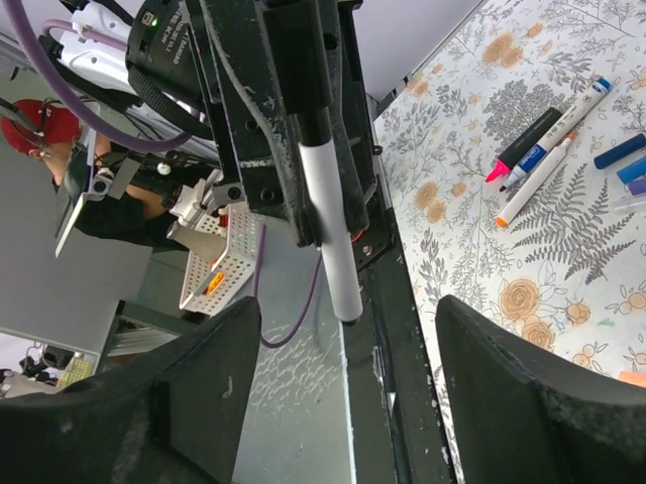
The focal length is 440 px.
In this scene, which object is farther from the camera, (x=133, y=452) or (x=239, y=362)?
(x=239, y=362)

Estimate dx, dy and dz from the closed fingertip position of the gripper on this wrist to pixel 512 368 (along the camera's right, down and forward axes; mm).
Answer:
(27, 4, -69)

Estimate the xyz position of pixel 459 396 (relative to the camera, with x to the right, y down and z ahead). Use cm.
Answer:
(3.7, 4.2, 11.5)

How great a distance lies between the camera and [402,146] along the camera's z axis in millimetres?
663

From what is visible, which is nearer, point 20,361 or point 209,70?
point 209,70

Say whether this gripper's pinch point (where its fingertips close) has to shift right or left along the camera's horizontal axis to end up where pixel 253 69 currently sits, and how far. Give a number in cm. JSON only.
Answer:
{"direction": "left", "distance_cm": 3.3}

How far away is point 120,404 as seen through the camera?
6.2 centimetres

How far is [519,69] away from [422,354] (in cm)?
36.1

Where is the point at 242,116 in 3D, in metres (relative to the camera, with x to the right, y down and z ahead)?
(-0.033, -0.052, 0.185)

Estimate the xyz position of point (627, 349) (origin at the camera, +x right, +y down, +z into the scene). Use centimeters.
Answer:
(21.9, 7.7, 29.7)

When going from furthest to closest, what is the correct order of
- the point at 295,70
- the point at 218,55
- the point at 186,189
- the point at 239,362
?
the point at 186,189 → the point at 218,55 → the point at 239,362 → the point at 295,70

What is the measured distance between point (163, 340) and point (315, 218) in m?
2.641

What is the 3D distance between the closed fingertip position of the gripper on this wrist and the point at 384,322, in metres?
0.391

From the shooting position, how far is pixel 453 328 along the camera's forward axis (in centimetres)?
12.1

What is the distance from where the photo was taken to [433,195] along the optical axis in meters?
0.552

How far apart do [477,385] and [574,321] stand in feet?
0.965

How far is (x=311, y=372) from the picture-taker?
60.6 centimetres

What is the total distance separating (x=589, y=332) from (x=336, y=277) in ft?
0.931

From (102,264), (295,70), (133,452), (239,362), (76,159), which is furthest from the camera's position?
(102,264)

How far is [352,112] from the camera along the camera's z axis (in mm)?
195

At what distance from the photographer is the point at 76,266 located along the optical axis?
231.6 centimetres

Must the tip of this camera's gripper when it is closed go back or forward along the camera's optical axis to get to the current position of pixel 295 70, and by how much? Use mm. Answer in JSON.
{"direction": "back", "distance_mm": 49}

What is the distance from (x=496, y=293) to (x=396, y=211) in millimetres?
224

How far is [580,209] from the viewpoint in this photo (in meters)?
0.373

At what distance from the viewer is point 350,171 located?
0.426 ft

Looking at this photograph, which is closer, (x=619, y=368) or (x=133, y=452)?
(x=133, y=452)

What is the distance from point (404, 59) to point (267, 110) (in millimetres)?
744
